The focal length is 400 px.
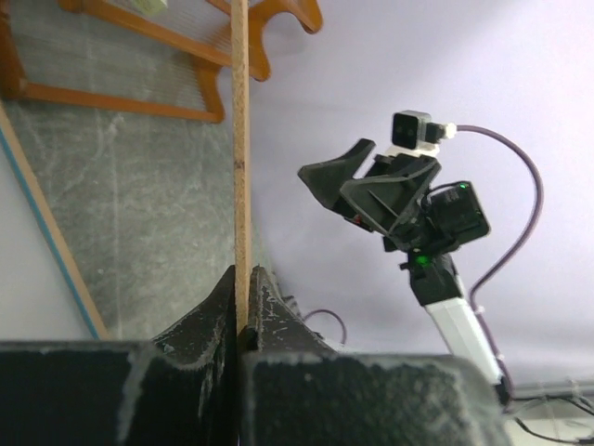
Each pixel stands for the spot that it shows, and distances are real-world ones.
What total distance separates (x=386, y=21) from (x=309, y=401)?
0.96 meters

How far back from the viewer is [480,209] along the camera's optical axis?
0.49 m

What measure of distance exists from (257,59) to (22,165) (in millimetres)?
532

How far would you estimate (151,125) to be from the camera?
71.2 centimetres

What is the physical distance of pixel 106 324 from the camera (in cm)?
51.1

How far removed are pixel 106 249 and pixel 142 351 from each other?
22.52 inches

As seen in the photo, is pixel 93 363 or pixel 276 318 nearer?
pixel 93 363

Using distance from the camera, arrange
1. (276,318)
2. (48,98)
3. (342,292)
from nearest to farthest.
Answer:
(276,318) → (48,98) → (342,292)

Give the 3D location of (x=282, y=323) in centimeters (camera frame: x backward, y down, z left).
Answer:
(-9.0, 2.3, 0.3)

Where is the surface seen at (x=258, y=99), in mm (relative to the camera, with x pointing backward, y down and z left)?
(-979, -301, 96)

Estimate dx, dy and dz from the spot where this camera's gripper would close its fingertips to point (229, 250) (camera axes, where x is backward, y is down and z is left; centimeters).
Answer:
(-68.6, 3.9, 12.5)

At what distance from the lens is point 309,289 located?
3.360 ft

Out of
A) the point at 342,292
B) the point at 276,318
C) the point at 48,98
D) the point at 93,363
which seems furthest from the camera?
the point at 342,292

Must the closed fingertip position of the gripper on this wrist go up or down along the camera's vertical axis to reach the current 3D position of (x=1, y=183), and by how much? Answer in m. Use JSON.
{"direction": "up", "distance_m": 0.063}

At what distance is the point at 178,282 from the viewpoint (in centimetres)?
66.3

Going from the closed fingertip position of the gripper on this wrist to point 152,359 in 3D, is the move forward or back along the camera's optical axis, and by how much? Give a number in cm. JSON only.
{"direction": "back", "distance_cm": 11.2}

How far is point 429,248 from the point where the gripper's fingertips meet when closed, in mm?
418

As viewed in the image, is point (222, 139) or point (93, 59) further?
point (222, 139)

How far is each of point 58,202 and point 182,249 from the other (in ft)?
0.78

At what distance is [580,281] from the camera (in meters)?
0.83

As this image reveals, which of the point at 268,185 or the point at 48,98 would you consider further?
the point at 268,185

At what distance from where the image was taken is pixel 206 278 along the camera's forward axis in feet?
2.42

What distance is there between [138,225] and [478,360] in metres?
0.55

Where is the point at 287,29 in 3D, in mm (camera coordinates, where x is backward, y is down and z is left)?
(-928, -448, 24)

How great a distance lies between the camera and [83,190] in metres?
0.54

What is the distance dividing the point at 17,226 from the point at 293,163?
0.65 m

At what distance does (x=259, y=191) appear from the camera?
1021mm
